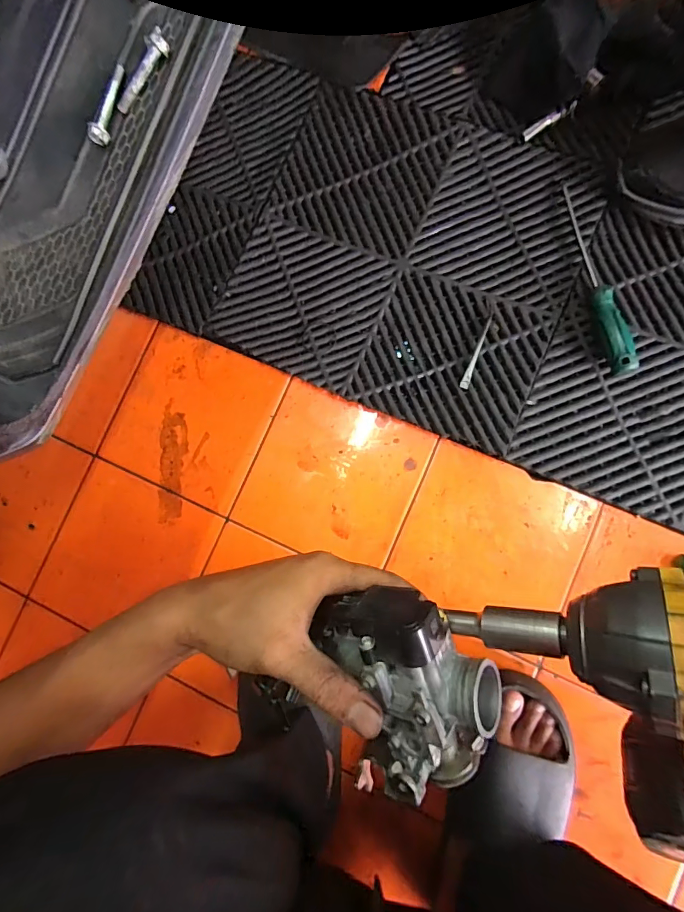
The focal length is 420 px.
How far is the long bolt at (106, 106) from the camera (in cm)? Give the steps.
Endpoints: (118, 64), (100, 147)
True size ≈ 5.1 cm
Size in pixels = √((118 − 100)² + (147 − 64)²) = 85 px
Distance from the camera = focal length × true size ÷ size in pixels = 420 × 5.1 ÷ 85 = 25.2 cm
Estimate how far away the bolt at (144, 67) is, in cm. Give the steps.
Endpoints: (160, 28), (122, 115)
True size ≈ 5.6 cm
Size in pixels = √((160 − 122)² + (115 − 28)²) = 95 px
Distance from the camera = focal length × true size ÷ size in pixels = 420 × 5.6 ÷ 95 = 24.8 cm
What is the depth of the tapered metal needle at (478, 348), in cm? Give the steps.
Endpoints: (492, 315), (462, 390)
True size ≈ 9.8 cm
Size in pixels = √((492 − 462)² + (390 − 315)²) = 81 px
Distance from the camera = focal length × true size ÷ size in pixels = 420 × 9.8 ÷ 81 = 50.8 cm
